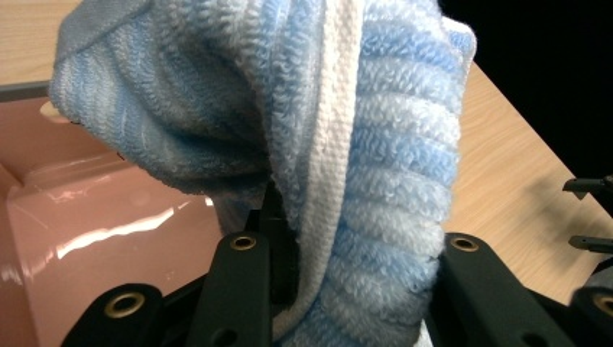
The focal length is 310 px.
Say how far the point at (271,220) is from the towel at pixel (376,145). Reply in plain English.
3cm or so.
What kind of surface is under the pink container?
a light wooden surface
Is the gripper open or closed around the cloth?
closed
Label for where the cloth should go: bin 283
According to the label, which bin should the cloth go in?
bin 283
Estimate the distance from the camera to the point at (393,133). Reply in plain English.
Approximately 7cm.
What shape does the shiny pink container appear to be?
rectangular
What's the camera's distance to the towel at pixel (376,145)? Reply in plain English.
7cm.
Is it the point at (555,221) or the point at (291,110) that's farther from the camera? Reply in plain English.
The more distant is the point at (555,221).
